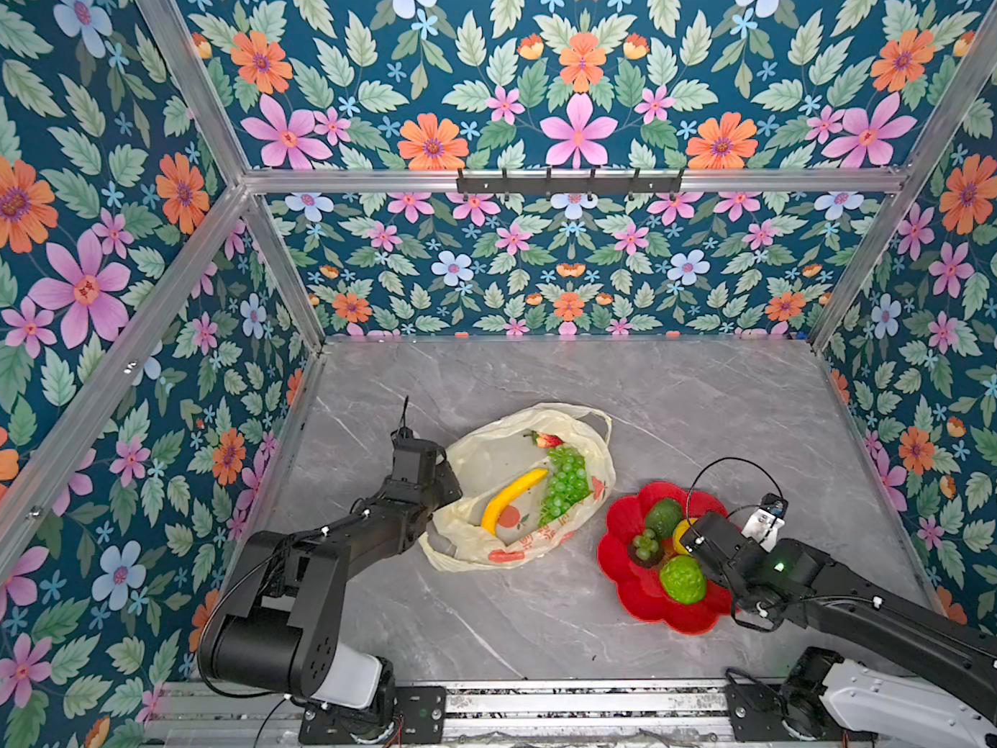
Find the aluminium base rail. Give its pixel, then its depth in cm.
(667, 713), 76.7 cm
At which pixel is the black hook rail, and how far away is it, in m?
(638, 186), 0.930 m
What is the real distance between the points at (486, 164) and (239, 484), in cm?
75.0
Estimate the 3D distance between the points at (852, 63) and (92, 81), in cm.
106.1
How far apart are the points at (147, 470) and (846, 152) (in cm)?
124.0
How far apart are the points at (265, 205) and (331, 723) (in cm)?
88.9
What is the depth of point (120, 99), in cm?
70.7
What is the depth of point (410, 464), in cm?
74.3
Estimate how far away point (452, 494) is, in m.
0.866
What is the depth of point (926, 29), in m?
0.781
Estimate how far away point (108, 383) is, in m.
0.646
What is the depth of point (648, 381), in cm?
115.7
